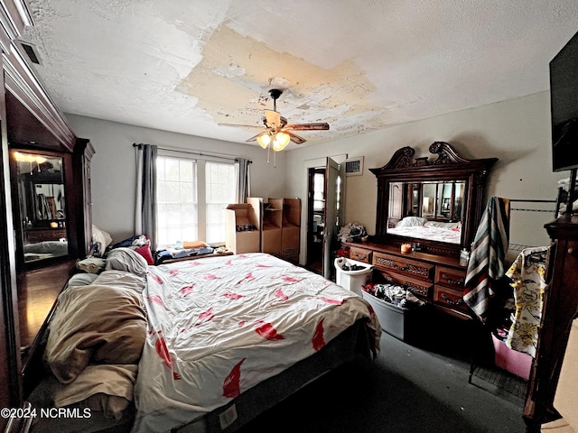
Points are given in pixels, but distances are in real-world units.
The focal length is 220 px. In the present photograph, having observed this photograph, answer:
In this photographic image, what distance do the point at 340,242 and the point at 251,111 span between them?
2453 mm

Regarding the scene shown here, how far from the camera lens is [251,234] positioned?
4.08 metres

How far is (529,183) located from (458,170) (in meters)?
0.61

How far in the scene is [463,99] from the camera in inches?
92.0

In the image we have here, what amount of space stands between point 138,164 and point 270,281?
2.83 m

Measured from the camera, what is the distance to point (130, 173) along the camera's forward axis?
11.1 ft

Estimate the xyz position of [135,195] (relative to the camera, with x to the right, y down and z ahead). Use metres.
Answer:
(-2.35, -0.33, 3.43)

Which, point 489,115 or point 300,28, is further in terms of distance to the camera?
point 489,115

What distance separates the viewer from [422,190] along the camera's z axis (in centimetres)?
298

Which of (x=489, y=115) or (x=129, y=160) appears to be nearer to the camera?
(x=489, y=115)

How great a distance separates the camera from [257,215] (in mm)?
4199

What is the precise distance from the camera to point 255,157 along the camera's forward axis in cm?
465

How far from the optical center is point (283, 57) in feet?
5.52

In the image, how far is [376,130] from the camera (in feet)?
11.3

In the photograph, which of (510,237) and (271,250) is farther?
(271,250)

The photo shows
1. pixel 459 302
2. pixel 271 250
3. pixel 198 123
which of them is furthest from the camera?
pixel 271 250

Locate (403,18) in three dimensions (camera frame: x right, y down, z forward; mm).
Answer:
(670, -1163, 1310)

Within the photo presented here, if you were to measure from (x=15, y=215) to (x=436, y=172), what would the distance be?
4022 millimetres

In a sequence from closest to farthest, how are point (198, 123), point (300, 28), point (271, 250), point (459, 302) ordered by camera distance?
point (300, 28) < point (459, 302) < point (198, 123) < point (271, 250)

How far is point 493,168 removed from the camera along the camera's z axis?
96.4 inches

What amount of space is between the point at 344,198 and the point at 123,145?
11.8ft

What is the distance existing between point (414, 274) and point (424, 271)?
126 millimetres

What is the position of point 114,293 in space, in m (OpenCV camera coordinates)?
(-0.98, 0.43, 1.25)
